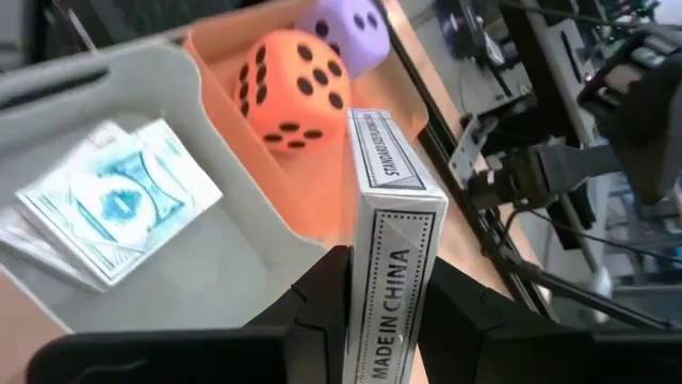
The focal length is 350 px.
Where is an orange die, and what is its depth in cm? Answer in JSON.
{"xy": [293, 90], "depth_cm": 26.6}
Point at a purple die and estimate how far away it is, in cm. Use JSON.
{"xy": [346, 27], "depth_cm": 34.2}
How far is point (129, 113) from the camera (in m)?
0.23
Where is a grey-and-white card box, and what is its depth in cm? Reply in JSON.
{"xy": [389, 214], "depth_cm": 7.3}
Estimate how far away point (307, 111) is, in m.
0.28
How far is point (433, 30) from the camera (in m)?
2.70
